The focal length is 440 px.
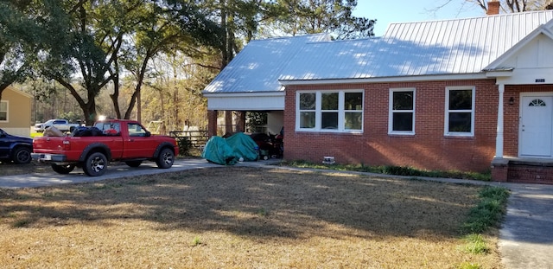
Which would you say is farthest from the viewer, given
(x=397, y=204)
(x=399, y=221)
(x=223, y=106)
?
(x=223, y=106)

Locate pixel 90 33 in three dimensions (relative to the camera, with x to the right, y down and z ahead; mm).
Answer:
(-8891, -4827, 21141)

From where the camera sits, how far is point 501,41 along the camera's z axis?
15570mm

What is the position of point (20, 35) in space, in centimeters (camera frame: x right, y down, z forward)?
(-818, -315, 1414)

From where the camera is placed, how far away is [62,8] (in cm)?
1727

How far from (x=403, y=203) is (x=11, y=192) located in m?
9.39

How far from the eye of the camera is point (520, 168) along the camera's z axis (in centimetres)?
1342

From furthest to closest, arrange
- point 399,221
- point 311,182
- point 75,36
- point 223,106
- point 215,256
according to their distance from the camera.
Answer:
point 223,106, point 75,36, point 311,182, point 399,221, point 215,256

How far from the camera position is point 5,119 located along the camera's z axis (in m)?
32.4

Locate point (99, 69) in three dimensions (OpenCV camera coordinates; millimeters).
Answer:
(-7465, -2738, 18703)

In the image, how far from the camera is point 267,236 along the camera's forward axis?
6797mm

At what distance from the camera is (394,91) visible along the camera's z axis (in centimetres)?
1617

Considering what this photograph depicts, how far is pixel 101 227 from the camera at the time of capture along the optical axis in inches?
288

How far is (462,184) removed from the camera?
12.6m

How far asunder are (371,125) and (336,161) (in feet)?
6.63

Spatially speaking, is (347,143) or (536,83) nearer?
(536,83)

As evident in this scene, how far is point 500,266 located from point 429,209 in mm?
3504

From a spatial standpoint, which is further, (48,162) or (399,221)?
(48,162)

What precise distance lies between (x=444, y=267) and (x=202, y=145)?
2168cm

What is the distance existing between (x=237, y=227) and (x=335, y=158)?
10564 millimetres

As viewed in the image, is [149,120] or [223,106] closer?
[223,106]

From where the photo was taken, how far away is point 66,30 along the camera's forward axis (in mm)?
16219

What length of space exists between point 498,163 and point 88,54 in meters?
15.6
